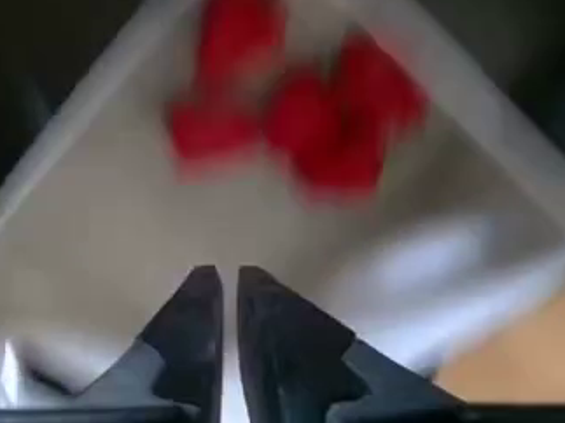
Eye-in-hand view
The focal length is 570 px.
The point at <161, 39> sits 21 cm from the camera.
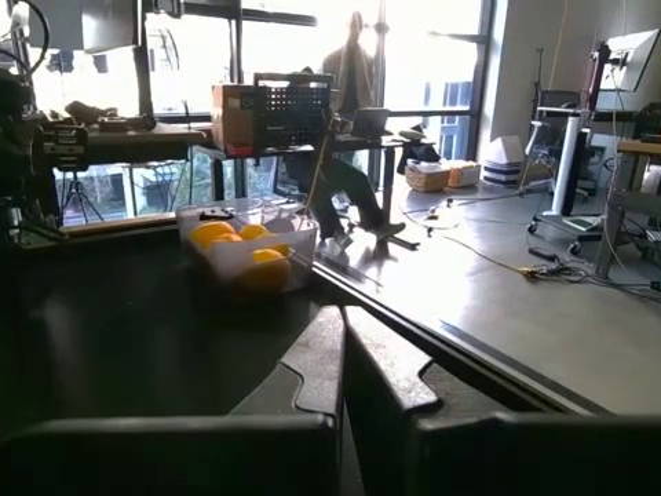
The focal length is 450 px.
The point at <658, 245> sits 313 cm from the camera.
